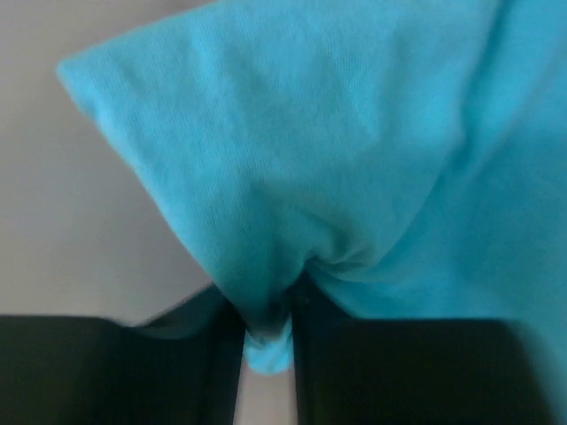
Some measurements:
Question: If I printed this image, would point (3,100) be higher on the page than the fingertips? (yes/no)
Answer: yes

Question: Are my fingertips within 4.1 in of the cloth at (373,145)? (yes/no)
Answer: yes

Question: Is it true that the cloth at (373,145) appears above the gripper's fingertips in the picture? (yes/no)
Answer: yes

